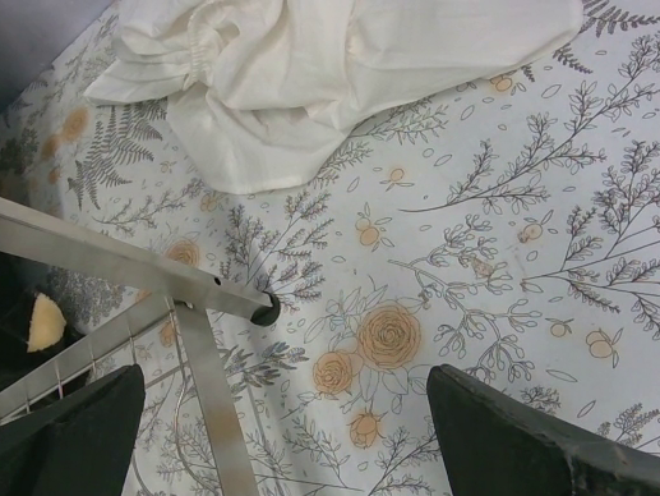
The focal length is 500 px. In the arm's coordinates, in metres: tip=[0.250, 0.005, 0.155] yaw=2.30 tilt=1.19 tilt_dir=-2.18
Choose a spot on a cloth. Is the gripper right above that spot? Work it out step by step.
Cloth: at (268, 82)
Spot straight below the gripper: (429, 405)
Gap right in the image ≈ -0.081 m
Gap up in the image ≈ 0.216 m
Image right, in the arm's axes = (cos(yaw), sin(yaw)) = (cos(2.30), sin(2.30)) = (-0.666, 0.746)
Image up, in the arm's axes = (-sin(yaw), cos(yaw)) = (-0.746, -0.666)
Move = gap right * image right + gap up * image up = -0.081 * (-0.666, 0.746) + 0.216 * (-0.746, -0.666) = (-0.107, -0.204) m
Target = tip + move = (0.250, 0.005) + (-0.107, -0.204) = (0.143, -0.199) m
Length of the move = sqrt((-0.107)^2 + (-0.204)^2) = 0.230 m
Lined up (within 0.02 m)? 0.230 >= 0.02, so no
